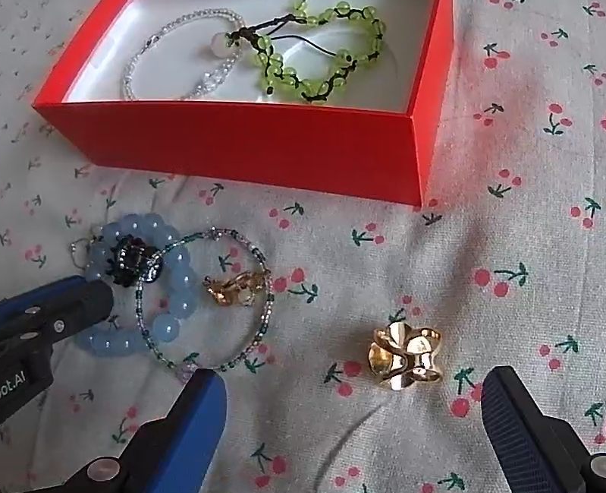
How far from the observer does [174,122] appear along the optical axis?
0.171 metres

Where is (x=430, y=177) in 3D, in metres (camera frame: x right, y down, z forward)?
(0.051, -0.028, 0.181)

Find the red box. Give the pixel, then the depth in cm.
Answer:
(240, 145), 17.3 cm

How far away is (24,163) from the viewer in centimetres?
25.6

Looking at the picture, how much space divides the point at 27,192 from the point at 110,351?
124 mm

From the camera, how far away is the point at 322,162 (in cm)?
16.8

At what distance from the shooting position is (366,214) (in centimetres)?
18.0

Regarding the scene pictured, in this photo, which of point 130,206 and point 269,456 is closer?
point 269,456

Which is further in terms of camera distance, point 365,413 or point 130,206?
point 130,206

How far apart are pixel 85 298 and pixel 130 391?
43 millimetres

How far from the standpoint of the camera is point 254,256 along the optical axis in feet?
0.621

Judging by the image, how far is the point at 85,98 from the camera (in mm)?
209

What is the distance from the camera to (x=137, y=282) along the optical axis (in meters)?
0.202

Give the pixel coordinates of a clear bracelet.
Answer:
(171, 55)

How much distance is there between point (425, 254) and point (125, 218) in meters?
0.141

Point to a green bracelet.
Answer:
(330, 55)

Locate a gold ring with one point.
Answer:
(403, 358)

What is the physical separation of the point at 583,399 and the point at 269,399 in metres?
0.112

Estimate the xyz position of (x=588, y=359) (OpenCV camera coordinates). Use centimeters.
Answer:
(9.7, 3.9, 13.5)

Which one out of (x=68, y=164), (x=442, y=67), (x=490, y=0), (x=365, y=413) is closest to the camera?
(x=365, y=413)

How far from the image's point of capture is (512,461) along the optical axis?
8.5cm
